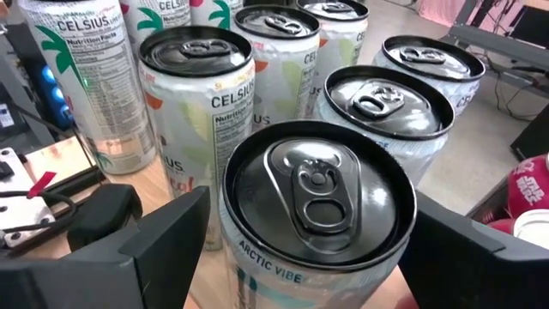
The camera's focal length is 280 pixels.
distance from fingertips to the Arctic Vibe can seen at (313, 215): 3.3 centimetres
